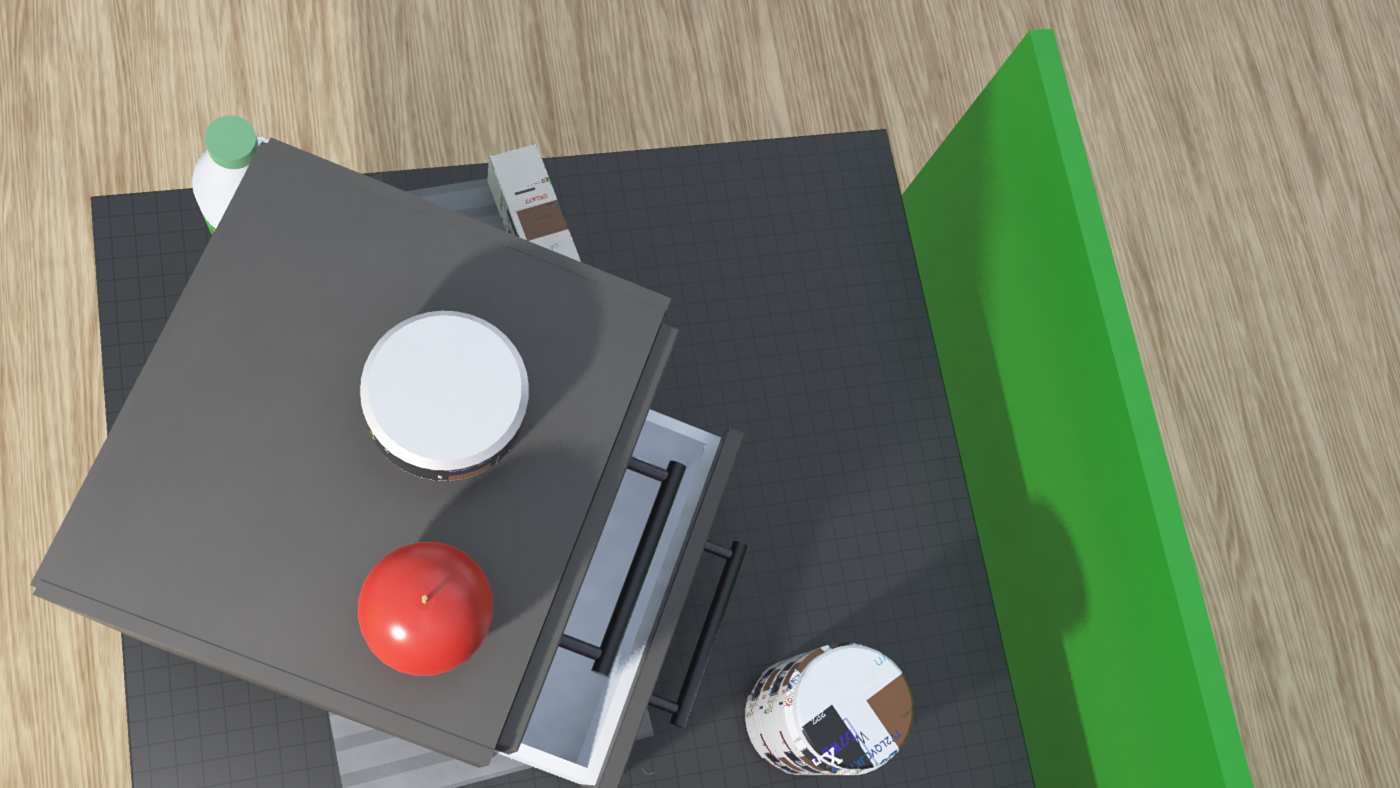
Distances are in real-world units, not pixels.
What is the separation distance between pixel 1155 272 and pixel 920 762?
1.06m

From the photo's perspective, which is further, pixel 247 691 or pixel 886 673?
pixel 247 691

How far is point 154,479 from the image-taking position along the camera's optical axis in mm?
682

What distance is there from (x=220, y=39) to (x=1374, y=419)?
1.61 meters

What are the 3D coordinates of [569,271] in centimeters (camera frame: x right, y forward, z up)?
(-7.3, 75.1, 6.9)

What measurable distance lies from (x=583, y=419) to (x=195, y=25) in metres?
1.22

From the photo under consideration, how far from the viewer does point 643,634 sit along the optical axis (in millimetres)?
874

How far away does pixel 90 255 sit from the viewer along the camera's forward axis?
1.59m

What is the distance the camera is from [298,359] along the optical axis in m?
0.71

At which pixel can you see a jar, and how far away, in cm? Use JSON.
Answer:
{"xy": [830, 711], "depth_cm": 84.5}

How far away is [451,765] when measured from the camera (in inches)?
36.89

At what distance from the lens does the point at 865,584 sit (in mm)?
1024

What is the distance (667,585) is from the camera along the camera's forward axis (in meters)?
0.89

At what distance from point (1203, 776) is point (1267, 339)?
107.7 centimetres

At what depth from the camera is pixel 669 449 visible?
37.80 inches

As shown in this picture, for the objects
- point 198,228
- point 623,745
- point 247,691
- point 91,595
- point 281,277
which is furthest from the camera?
point 198,228

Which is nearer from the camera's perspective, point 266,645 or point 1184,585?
point 266,645

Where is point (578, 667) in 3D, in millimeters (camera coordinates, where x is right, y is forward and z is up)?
(-87, 960, -196)
